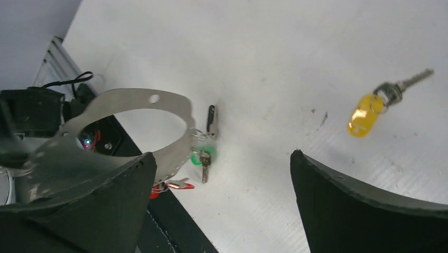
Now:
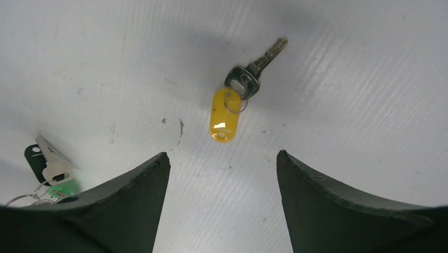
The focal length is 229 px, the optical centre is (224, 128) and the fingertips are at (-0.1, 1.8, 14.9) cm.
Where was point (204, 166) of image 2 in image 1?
[330, 155]
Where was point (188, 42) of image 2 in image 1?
[354, 63]
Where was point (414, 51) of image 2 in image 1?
out of view
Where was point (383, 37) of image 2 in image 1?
out of view
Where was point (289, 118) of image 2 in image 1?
[423, 129]
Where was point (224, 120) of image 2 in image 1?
[364, 118]
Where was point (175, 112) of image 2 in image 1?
[325, 106]
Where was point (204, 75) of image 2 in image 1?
[359, 84]
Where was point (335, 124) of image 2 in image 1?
out of view
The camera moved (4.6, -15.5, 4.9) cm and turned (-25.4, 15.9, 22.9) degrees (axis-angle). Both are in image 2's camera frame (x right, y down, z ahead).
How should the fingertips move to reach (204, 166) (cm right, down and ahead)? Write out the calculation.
In image 1: (330, 155)
Lens distortion: small
Without the rotation = (330, 155) rotated by (25.4, -15.9, -22.9) degrees = (248, 23)
Parallax in y = 23 - 166 = -143 px
Pixels from centre = 23 - 128 = -105 px
Depth = (focal length * move down - pixels from centre * move ahead) / parallax = (229 * (-15.5) - (-105) * 4.9) / (-143) = (-3549.5 - (-514.5)) / (-143) = -3035 / (-143) = 21.2 cm
Right of the camera = (x - centre x) * depth / focal length = (204 - 224) * 21.2 / 229 = -1.9 cm
Down from the camera = (y - centre y) * depth / focal length = (166 - 128) * 21.2 / 229 = 3.5 cm
From the fingertips = (right, down, depth) - fingertips = (-1.9, 3.5, 21.2) - (-0.1, 1.8, 14.9) = (-1.8, 1.7, 6.3) cm
If I closed now, would that point be between the fingertips? no
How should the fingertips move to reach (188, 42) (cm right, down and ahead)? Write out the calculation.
In image 1: (354, 63)
Lens distortion: small
Without the rotation = (354, 63) rotated by (25.4, -15.9, -22.9) degrees = (243, -102)
Parallax in y = -102 - 42 = -144 px
Pixels from centre = -102 - 128 = -230 px
Depth = (focal length * move down - pixels from centre * move ahead) / parallax = (229 * (-15.5) - (-230) * 4.9) / (-144) = (-3549.5 - (-1127)) / (-144) = -2422.5 / (-144) = 16.8 cm
Right of the camera = (x - centre x) * depth / focal length = (188 - 224) * 16.8 / 229 = -2.6 cm
Down from the camera = (y - centre y) * depth / focal length = (42 - 128) * 16.8 / 229 = -6.3 cm
From the fingertips = (right, down, depth) - fingertips = (-2.6, -6.3, 16.8) - (-0.1, 1.8, 14.9) = (-2.5, -8.1, 1.9) cm
If I closed now, would that point be between the fingertips? no
